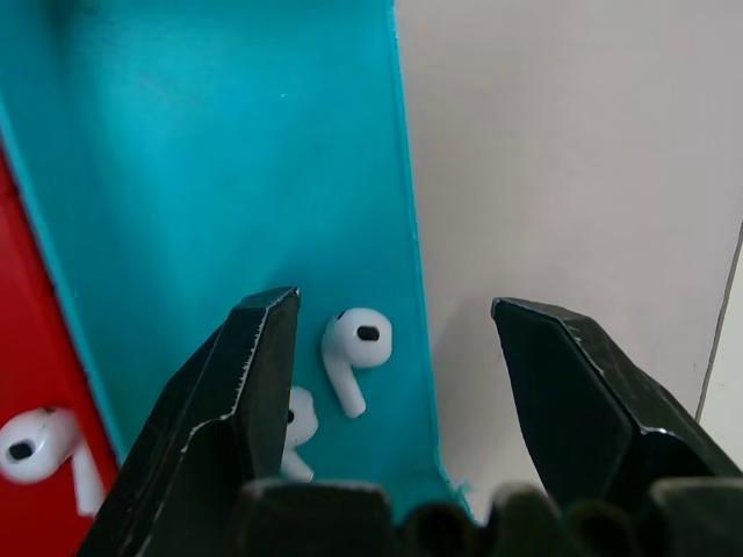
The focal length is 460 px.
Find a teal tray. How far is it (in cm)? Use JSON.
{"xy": [232, 174], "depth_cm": 9.9}
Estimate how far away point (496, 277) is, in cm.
12.6
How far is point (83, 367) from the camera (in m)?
0.09
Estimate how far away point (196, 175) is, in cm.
9.8
